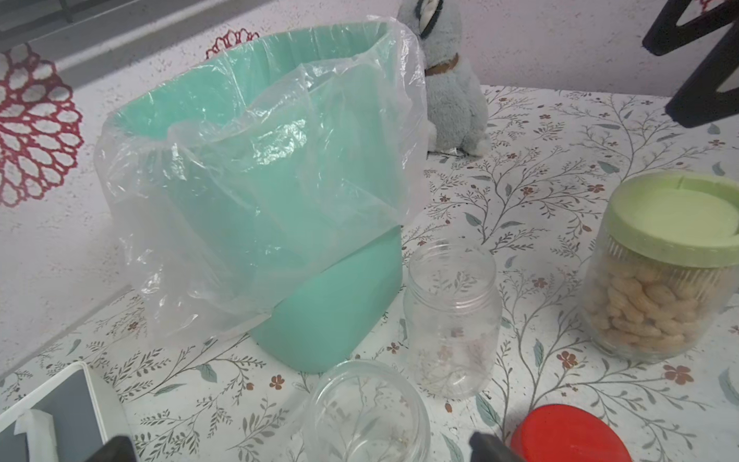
I'm trying to figure out if the spot at (241, 184) or the spot at (378, 273) is closer to the camera. Which?
The nearer one is the spot at (241, 184).
I'm trying to figure out if the spot at (289, 439) or the spot at (493, 98) is closer to the camera. Which?
The nearer one is the spot at (289, 439).
I'm trying to figure out if the spot at (338, 257) or the spot at (570, 270) is closer to the camera. Which?
The nearer one is the spot at (338, 257).
Judging from the image, how far is the spot at (570, 270) from the spot at (493, 98) in centimetres?
Just about 42.8 centimetres.
What's the distance from my viewpoint to the spot at (49, 46) in centimetres?
It's about 39.4 centimetres away.
How far does the spot at (241, 184) sit from the spot at (378, 273) in centimetres?
I get 19.2 centimetres.
